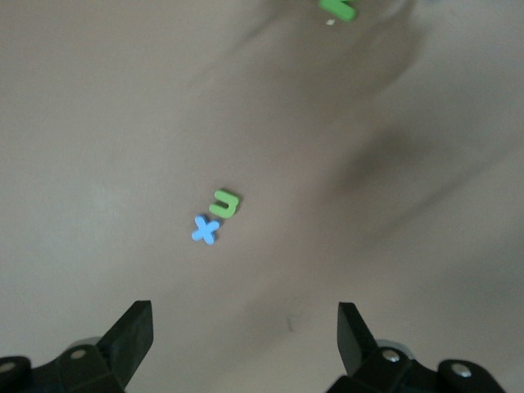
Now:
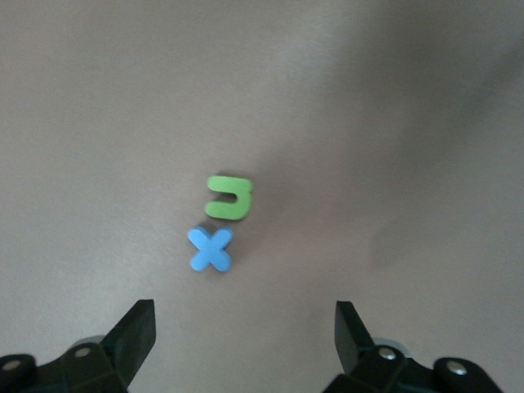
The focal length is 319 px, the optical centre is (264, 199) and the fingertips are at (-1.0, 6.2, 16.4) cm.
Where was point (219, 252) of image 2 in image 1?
[210, 233]
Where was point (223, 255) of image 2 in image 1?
[211, 236]
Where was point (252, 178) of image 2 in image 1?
[240, 197]
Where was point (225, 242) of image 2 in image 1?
[215, 229]
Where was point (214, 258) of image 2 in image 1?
[206, 236]
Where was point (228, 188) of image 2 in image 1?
[224, 199]
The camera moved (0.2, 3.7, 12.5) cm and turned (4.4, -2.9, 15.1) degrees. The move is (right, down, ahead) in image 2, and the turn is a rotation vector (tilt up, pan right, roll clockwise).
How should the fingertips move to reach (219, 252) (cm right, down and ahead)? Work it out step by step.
In image 1: (210, 233)
Lens distortion: small
Without the rotation = (210, 233) rotated by (-4.4, 2.9, -15.1) degrees = (240, 268)
Parallax in x = 240 - 219 = 21 px
Pixels from centre = 240 - 264 = -24 px
Depth = (focal length · move right - pixels from centre · move ahead) / parallax = (319 · 0.2 - (-24) · 12.5) / 21 = (63.8 - (-300)) / 21 = 363.8 / 21 = 17.3 cm
Right of the camera = (x - centre x) · depth / focal length = (219 - 264) · 17.3 / 319 = -2.4 cm
Down from the camera = (y - centre y) · depth / focal length = (252 - 199) · 17.3 / 319 = 2.9 cm
Offset = (right, down, depth) - fingertips = (-2.4, 2.9, 17.3) - (-1.0, 6.2, 16.4) = (-1.4, -3.3, 0.9) cm
Would closing now pinch that exact spot? no
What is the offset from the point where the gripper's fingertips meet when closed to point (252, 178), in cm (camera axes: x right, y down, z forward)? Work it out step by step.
In image 1: (240, 197)
Lens distortion: small
Without the rotation = (240, 197) rotated by (-4.4, 2.9, -15.1) degrees = (259, 225)
Parallax in y = 225 - 178 = 47 px
Pixels from centre = 225 - 199 = 26 px
Depth = (focal length · move down - pixels from centre · move ahead) / parallax = (319 · 3.7 - 26 · 12.5) / 47 = (1180.3 - 325) / 47 = 855.3 / 47 = 18.2 cm
Right of the camera = (x - centre x) · depth / focal length = (252 - 264) · 18.2 / 319 = -0.7 cm
Down from the camera = (y - centre y) · depth / focal length = (178 - 199) · 18.2 / 319 = -1.2 cm
Offset = (right, down, depth) - fingertips = (-0.7, -1.2, 18.2) - (-1.0, 6.2, 16.4) = (0.3, -7.4, 1.8) cm
Would closing now pinch that exact spot? no
